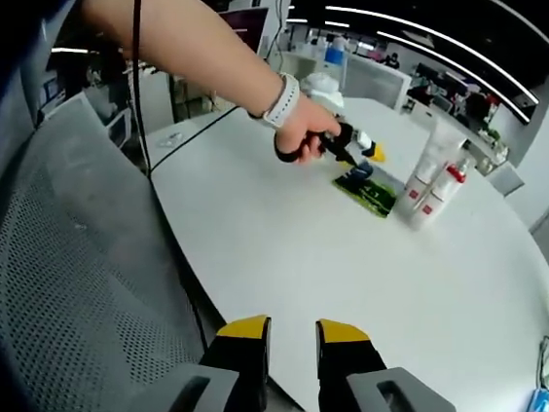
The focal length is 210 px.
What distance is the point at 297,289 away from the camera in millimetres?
218

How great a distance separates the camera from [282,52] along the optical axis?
2938 millimetres

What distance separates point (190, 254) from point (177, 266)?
3.0cm

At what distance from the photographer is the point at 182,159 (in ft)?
1.226

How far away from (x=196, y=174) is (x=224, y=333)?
30.8cm

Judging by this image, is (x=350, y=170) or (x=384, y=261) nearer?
(x=384, y=261)

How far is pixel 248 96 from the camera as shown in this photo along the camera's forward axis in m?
0.194

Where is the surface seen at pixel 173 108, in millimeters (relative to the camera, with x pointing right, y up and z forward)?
(-807, 784, 1368)

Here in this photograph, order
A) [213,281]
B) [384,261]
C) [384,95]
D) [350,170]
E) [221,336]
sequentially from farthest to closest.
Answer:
[384,95] → [350,170] → [384,261] → [213,281] → [221,336]

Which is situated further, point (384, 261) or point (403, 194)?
point (403, 194)

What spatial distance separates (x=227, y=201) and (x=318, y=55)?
10.649ft

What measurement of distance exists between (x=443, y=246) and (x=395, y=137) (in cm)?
45.1

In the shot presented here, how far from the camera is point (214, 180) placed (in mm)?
336

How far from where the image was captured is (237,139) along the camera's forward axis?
43.7 centimetres

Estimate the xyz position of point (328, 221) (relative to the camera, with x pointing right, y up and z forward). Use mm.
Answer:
(79, -22, 294)

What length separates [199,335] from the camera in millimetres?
175

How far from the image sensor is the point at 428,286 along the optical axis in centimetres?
22.4

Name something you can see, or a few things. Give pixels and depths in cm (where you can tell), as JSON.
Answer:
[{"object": "mesh chair", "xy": [64, 302]}, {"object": "flat packet", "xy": [368, 190], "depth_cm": 34.9}, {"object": "round table", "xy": [356, 273], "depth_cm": 23.8}]
